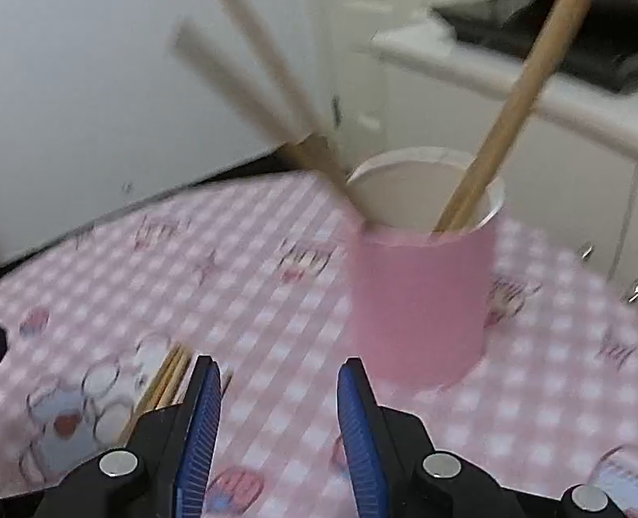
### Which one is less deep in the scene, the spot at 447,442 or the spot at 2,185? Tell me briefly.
That would be the spot at 447,442.

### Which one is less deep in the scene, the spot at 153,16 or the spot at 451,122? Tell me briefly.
That would be the spot at 451,122.

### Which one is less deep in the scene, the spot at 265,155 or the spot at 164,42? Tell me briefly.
That would be the spot at 164,42.

